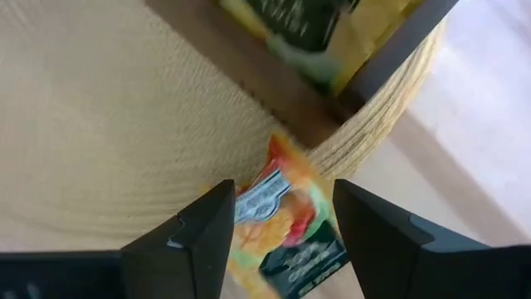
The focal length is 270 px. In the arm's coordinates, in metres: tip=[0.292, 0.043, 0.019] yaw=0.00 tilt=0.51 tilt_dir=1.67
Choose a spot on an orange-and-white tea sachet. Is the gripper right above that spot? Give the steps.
Orange-and-white tea sachet: pixel (282, 218)
Where the gripper would land: (290, 194)
Error right in the image ≈ -0.004 m
Error up in the image ≈ -0.011 m
Image right, in the arm's axes = (cos(yaw), sin(yaw)) = (cos(0.00), sin(0.00)) = (1.000, 0.000)
Image up, in the arm's axes = (-sin(yaw), cos(yaw)) = (0.000, 1.000)
Move = error right × image right + error up × image up = -0.004 × (1.000, 0.000) + (-0.011) × (0.000, 1.000) = (-0.004, -0.011) m
Goal = tip + move = (0.292, 0.043) + (-0.004, -0.011) = (0.288, 0.032) m
Distance to move = √((-0.004)² + (-0.011)²) = 0.012 m
Lined up (within 0.02 m)? 0.012 < 0.02, so yes
